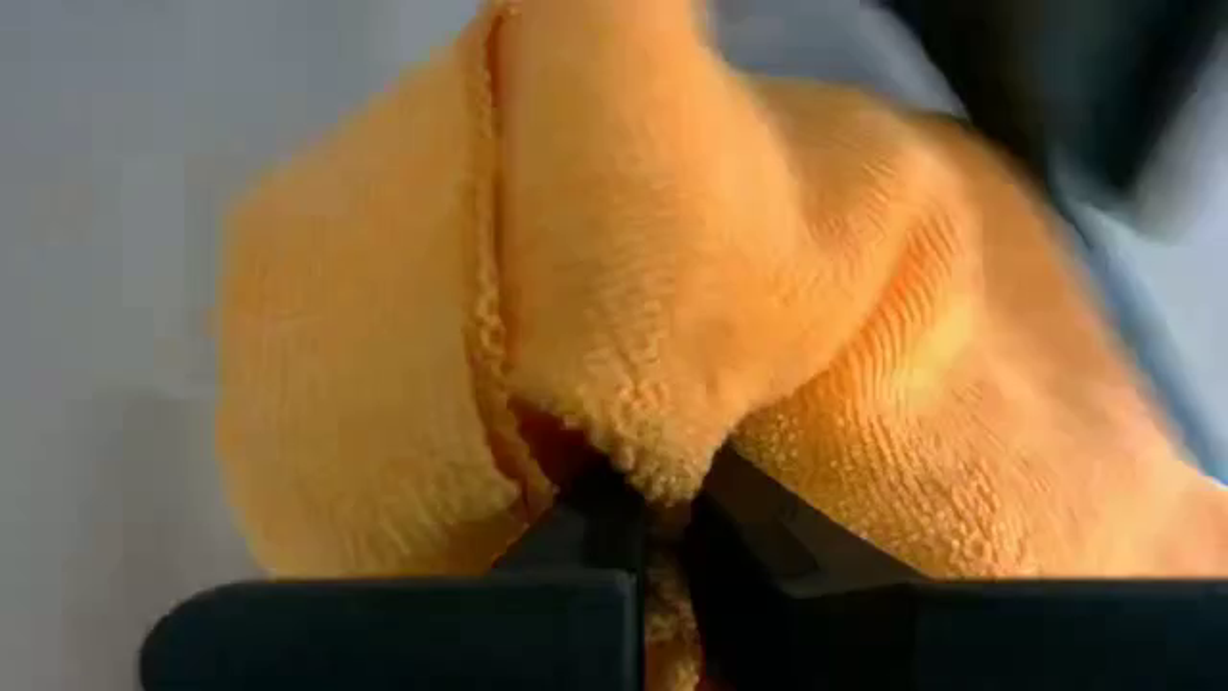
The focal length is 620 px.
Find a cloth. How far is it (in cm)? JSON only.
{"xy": [634, 288], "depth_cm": 8.3}
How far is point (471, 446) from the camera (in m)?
0.086
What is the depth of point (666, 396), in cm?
8.0
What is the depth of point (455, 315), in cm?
9.1
